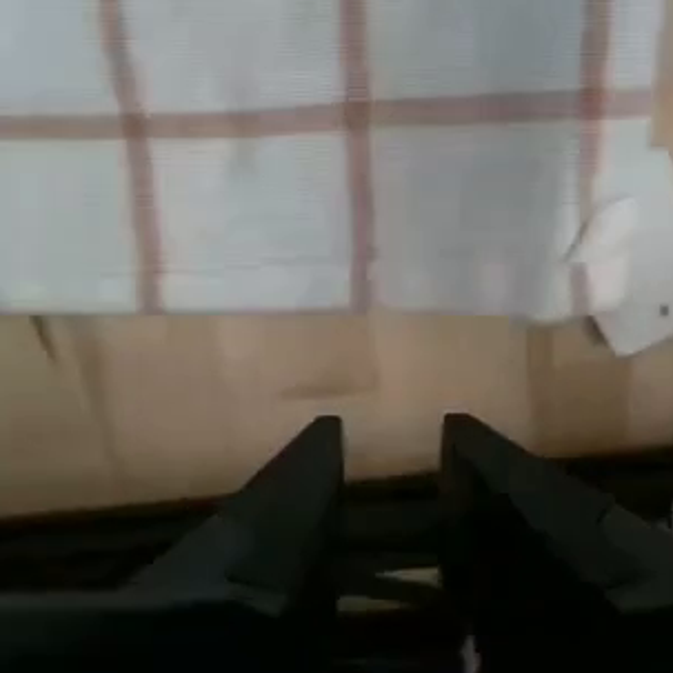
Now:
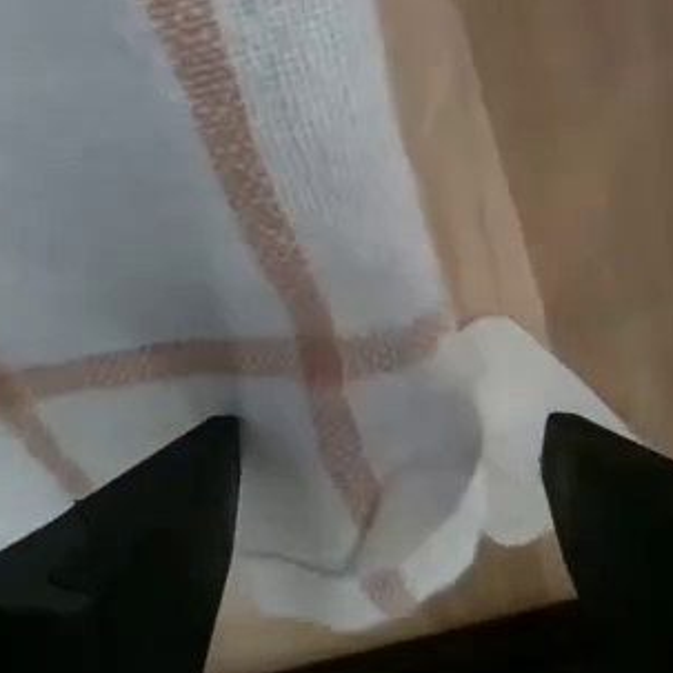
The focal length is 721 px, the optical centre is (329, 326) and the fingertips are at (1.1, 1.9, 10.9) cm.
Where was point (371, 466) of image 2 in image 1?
[593, 192]
